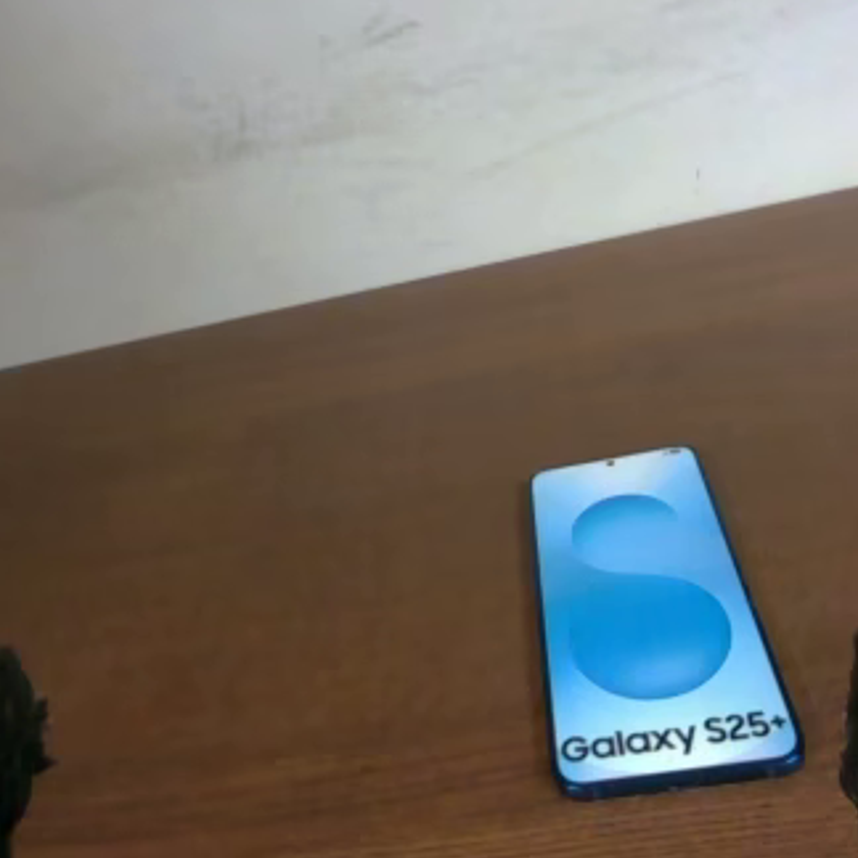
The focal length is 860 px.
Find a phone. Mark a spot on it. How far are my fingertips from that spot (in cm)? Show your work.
Where the fingertips would meet: pixel (438, 690), depth ≈ 9.5 cm
Phone: pixel (671, 711), depth ≈ 27.6 cm
Forward = object depth - fingertip depth = 27.6 - 9.5 = 18.1 cm
Right of the fingertips ≈ 7.3 cm
Down from the fingertips ≈ 7.1 cm
Distance = √(forward² + right² + down²) = √(18.1² + 7.3² + 7.1²) = 20.8 cm
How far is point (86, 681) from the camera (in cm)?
35.6
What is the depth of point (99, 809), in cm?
30.0
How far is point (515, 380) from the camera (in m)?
0.478
